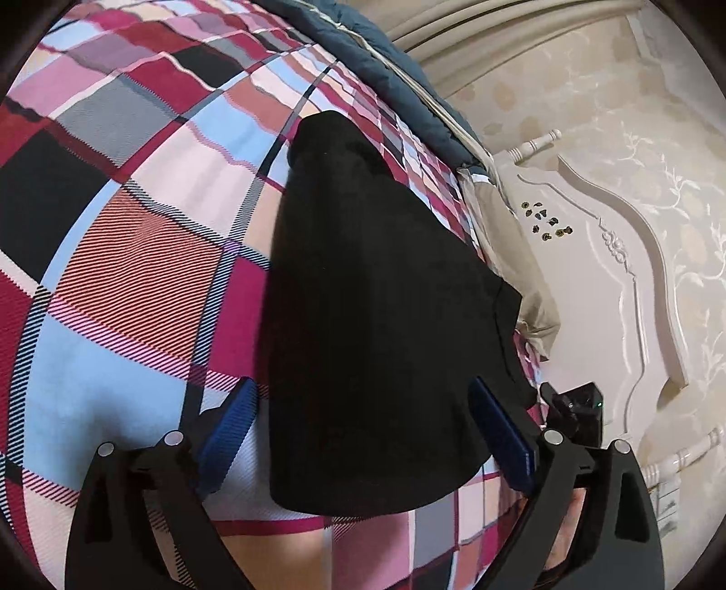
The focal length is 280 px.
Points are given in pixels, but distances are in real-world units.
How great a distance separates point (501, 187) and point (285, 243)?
1.01 metres

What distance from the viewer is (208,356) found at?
3.69 inches

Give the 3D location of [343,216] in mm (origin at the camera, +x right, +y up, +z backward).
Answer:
(-10, 45, -139)

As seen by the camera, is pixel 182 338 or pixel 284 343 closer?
pixel 182 338

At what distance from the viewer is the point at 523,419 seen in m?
0.08

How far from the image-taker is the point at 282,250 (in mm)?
134

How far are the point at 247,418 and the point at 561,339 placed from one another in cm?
93.8

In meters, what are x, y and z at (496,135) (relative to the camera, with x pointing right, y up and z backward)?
(0.748, 0.944, -1.219)

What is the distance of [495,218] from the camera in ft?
2.17

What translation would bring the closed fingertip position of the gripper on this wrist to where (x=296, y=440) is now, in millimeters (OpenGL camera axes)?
(-26, -18, 34)

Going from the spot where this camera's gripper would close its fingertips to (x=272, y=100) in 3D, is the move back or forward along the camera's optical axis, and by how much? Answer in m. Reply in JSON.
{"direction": "forward", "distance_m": 0.063}

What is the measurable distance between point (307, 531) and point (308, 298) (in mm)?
107

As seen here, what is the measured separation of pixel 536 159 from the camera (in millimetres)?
1121

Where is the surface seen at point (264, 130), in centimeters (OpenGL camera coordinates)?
(-7.5, 13.2, -17.2)

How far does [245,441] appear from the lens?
0.09 meters

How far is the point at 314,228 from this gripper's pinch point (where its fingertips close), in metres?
0.08

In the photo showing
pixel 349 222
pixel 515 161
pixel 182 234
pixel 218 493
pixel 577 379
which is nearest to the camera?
pixel 218 493

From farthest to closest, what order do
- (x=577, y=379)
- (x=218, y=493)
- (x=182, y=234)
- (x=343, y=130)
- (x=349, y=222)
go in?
1. (x=577, y=379)
2. (x=343, y=130)
3. (x=349, y=222)
4. (x=182, y=234)
5. (x=218, y=493)

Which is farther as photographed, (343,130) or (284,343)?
(343,130)

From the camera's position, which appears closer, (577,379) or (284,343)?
(284,343)

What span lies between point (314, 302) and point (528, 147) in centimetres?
159.0

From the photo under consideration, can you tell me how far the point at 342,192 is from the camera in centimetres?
14.9

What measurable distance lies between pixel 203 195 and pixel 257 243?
1.54 inches

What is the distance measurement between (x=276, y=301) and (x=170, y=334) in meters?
0.05

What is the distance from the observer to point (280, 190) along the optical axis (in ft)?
0.54

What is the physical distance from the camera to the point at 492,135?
123.3cm

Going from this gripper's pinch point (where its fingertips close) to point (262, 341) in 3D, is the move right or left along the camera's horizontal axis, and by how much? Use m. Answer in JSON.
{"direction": "left", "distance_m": 0.045}
